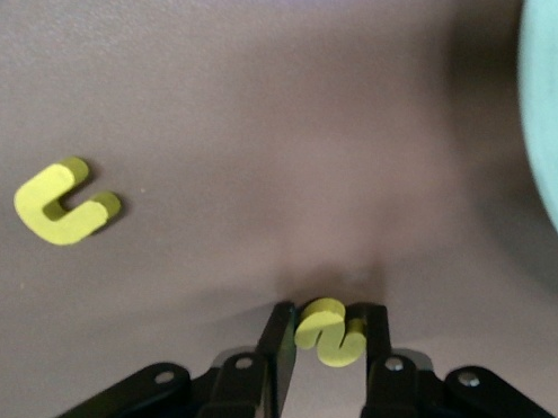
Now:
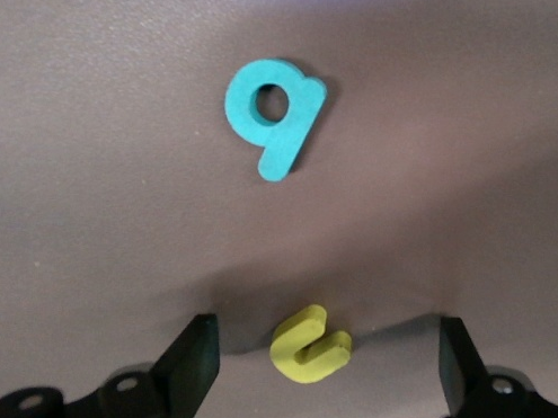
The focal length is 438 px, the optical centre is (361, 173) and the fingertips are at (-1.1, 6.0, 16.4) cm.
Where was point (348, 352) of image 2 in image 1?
[106, 209]
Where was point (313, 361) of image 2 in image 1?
[67, 218]
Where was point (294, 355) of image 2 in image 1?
[43, 208]
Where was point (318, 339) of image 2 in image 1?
[70, 191]
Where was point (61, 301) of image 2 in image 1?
out of view
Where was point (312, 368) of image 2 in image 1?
[66, 227]
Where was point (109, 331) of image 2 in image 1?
out of view
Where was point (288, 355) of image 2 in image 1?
[35, 207]
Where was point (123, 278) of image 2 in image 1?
out of view
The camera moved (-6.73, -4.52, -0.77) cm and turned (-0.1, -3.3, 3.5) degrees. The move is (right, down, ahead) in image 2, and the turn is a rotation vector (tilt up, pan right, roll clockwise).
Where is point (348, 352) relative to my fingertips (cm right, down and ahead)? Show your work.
Same point in image 1: (106, 209)
Lens distortion: small
Corrected for the turn = (106, 209) rotated by (0.1, 3.3, -3.5) degrees = (141, 221)
Disparity in x = 141 - 348 = -207 px
Pixels from centre = 141 - 361 = -220 px
Depth = (focal length * move right - pixels from centre * move ahead) / disparity = (438 * (-6.73) - (-220) * (-0.77)) / (-207) = (-2947.74 - 169.4) / (-207) = -3117.14 / (-207) = 15.1 cm
Right of the camera = (x - centre x) * depth / focal length = (348 - 361) * 15.1 / 438 = -0.4 cm
Down from the camera = (y - centre y) * depth / focal length = (352 - 173) * 15.1 / 438 = 6.2 cm
From the fingertips = (right, down, depth) - fingertips = (-0.4, 6.2, 15.1) - (-1.1, 6.0, 16.4) = (0.7, 0.2, -1.3) cm
Is that point where the fingertips would close? yes
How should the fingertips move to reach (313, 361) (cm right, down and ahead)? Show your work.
Same point in image 1: (67, 218)
Lens distortion: small
Corrected for the turn = (67, 218) rotated by (0.1, 3.3, -3.5) degrees = (105, 232)
Disparity in x = 105 - 313 = -208 px
Pixels from centre = 105 - 361 = -256 px
Depth = (focal length * move right - pixels from centre * move ahead) / disparity = (438 * (-6.73) - (-256) * (-0.77)) / (-208) = (-2947.74 - 197.12) / (-208) = -3144.86 / (-208) = 15.1 cm
Right of the camera = (x - centre x) * depth / focal length = (313 - 361) * 15.1 / 438 = -1.7 cm
Down from the camera = (y - centre y) * depth / focal length = (361 - 173) * 15.1 / 438 = 6.5 cm
From the fingertips = (right, down, depth) - fingertips = (-1.7, 6.5, 15.1) - (-1.1, 6.0, 16.4) = (-0.6, 0.5, -1.3) cm
Is that point where the fingertips would close? yes
